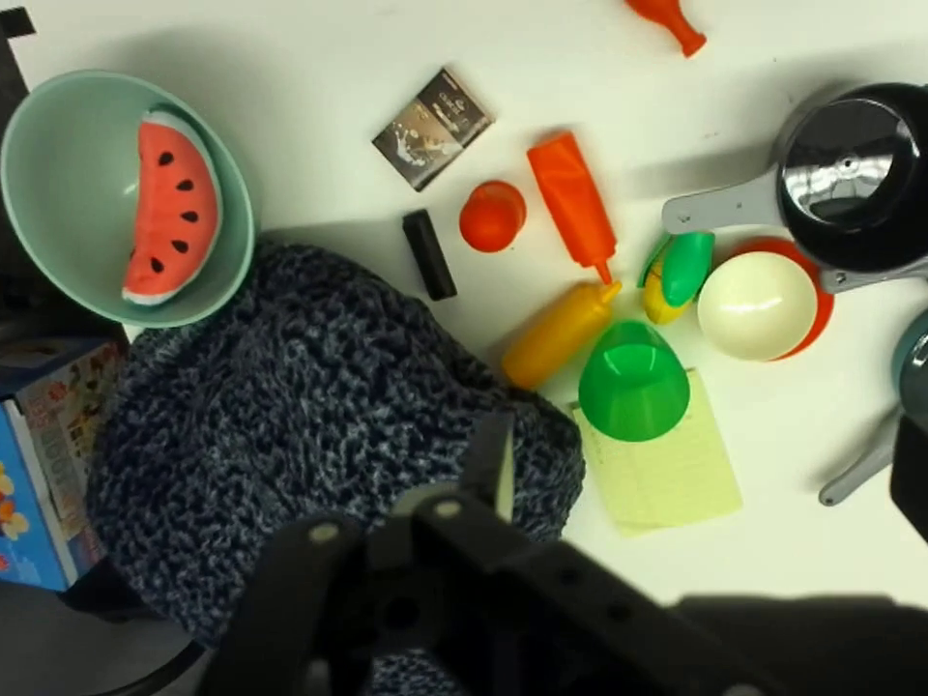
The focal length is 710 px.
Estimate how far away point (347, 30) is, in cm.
49.1
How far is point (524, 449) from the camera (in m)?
0.429
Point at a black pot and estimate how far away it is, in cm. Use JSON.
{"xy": [874, 178], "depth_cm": 48.3}
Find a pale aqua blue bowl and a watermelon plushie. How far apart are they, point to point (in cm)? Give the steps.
Pale aqua blue bowl: pixel (57, 203), depth ≈ 48.4 cm
Watermelon plushie: pixel (176, 212), depth ≈ 48.5 cm
Gap in the image plane ≈ 8.1 cm
Depth gap = 48.5 - 48.4 = 0.1 cm
Total distance = √(gap in the image plane² + depth gap²) = √(8.1² + 0.1²) = 8.1 cm
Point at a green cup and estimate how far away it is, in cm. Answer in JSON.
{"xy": [635, 383], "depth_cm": 53.6}
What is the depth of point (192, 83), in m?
0.511
